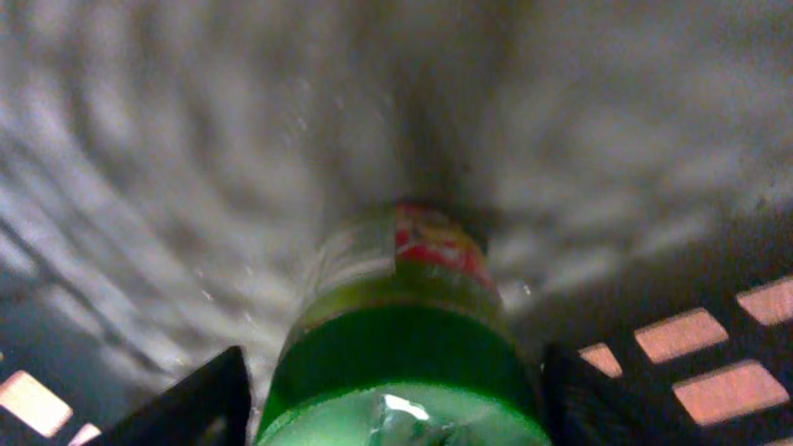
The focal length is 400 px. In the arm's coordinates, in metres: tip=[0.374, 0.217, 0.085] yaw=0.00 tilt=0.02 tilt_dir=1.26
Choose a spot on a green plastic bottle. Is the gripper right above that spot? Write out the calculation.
Green plastic bottle: pixel (400, 372)
Where the gripper would land: (394, 366)
Offset right in the picture ~ 0.001 m
Offset up in the picture ~ 0.017 m
Picture right, in the arm's axes = (cos(yaw), sin(yaw)) = (cos(0.00), sin(0.00)) = (1.000, 0.000)
Picture up, in the arm's axes = (-sin(yaw), cos(yaw)) = (0.000, 1.000)
Move = offset right * picture right + offset up * picture up = 0.001 * (1.000, 0.000) + 0.017 * (0.000, 1.000) = (0.001, 0.017) m
Goal = tip + move = (0.374, 0.217) + (0.001, 0.017) = (0.375, 0.234) m
Length of the move = sqrt(0.001**2 + 0.017**2) = 0.017 m
Lined up (within 0.02 m)? 0.017 < 0.02, so yes
